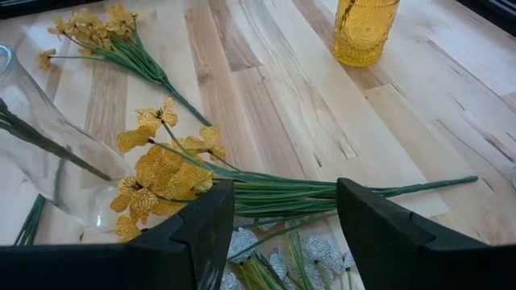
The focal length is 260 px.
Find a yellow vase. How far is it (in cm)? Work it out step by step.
Location: (364, 17)
Edge pixels: (335, 28), (388, 34)
Span in the image = √((388 − 335)² + (34 − 28)²) = 53 px
Real span ≈ 6.1 cm
Depth = focal length × real span / span in the image = 260 × 6.1 / 53 = 29.9 cm
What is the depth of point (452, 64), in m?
0.32
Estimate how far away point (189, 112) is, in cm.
30.2
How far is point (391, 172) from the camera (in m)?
0.24
